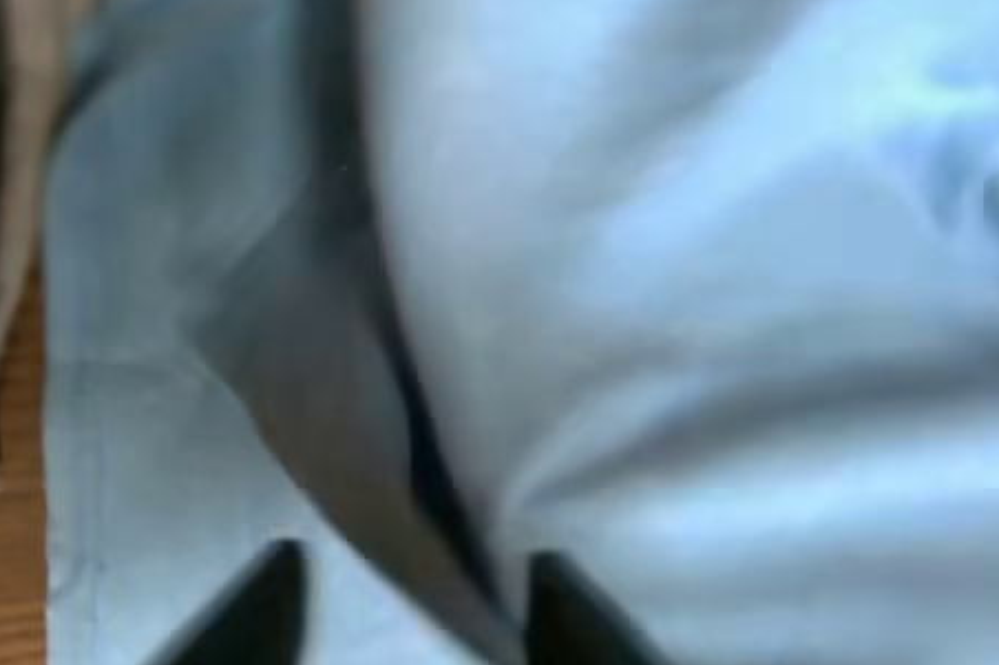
- In the wrist view, how should the gripper be shifted to sit in line with the sky-blue T-shirt located at (x=750, y=255), in centimetres?
= 9.3 to the right, 0.1 up
- How far does the hand have to reach forward to get level with the sky-blue T-shirt located at (x=750, y=255), in centimetres? Digits only.
= 11.9
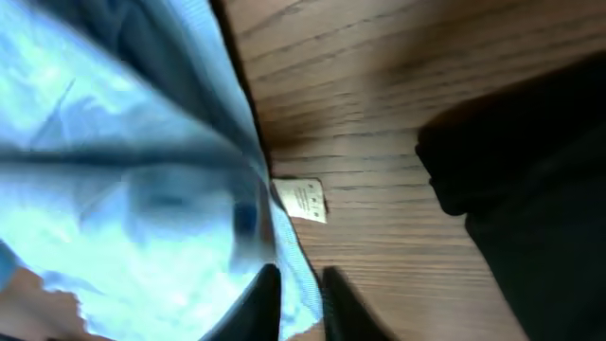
- How far does the hand have to reach forward to get level with the small white label located at (x=305, y=201), in centimetres? Digits only.
= 6.9
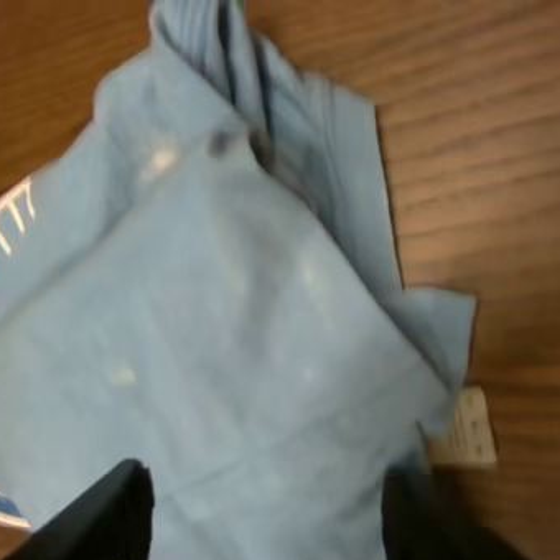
- How far does the hand have to reach forward to get level with the light blue T-shirt located at (x=236, y=313), in centimetres? Digits only.
= 9.7
